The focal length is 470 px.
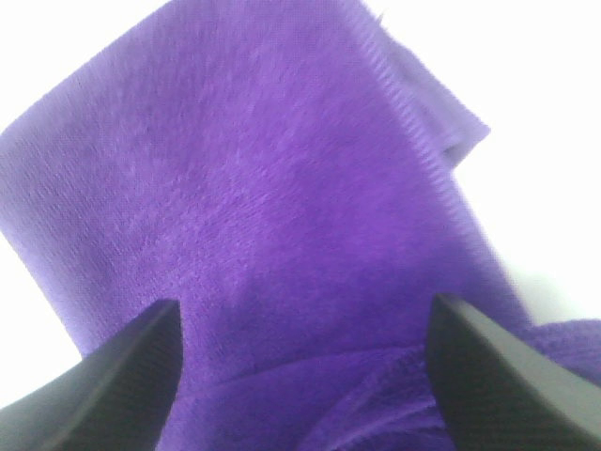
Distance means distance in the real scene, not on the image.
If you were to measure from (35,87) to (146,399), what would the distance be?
0.392 feet

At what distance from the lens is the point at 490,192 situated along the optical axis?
15.6 centimetres

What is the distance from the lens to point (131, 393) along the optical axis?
0.090 meters

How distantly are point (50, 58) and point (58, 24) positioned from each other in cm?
1.3

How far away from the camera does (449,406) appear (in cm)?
10.8

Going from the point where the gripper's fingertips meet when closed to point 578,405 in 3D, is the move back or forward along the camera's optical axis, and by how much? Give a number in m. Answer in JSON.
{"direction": "back", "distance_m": 0.050}

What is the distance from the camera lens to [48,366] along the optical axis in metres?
0.154

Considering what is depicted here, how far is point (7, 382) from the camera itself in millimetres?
155

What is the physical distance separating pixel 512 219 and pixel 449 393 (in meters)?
0.071

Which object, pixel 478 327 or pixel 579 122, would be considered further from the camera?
pixel 579 122

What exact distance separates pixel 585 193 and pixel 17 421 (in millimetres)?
164

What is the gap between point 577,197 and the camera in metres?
0.155

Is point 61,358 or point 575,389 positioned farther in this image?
point 61,358

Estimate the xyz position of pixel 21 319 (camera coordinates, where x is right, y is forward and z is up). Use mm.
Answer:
(-92, 156, -36)

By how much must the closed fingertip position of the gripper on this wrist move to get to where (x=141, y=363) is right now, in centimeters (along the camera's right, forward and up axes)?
(-3.2, -2.7, 0.1)

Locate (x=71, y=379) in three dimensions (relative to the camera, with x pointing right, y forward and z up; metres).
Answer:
(-0.039, 0.081, -0.029)

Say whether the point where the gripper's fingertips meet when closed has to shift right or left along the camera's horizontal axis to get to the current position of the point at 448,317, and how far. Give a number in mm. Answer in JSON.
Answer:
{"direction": "right", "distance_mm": 33}

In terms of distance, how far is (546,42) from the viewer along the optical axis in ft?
0.527

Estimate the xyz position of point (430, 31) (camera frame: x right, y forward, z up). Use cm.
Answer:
(4.4, 16.1, 6.1)

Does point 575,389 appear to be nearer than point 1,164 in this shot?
Yes

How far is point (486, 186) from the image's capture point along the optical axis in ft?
0.512

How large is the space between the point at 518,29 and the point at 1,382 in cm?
20.8

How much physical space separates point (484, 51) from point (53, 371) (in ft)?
0.584

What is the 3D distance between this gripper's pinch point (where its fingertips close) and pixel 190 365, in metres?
0.041

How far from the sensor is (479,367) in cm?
9.2
